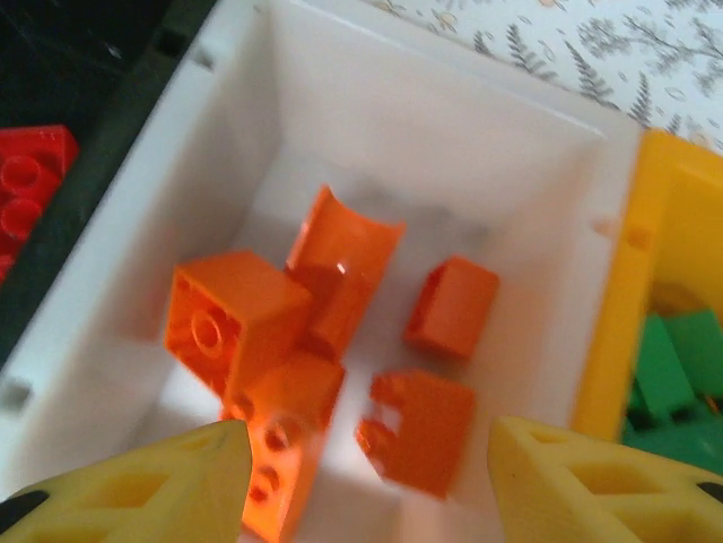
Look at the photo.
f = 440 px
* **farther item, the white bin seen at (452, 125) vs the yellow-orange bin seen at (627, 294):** the white bin
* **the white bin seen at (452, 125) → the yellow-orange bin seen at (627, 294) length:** 0.070 m
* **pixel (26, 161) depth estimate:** 0.153 m
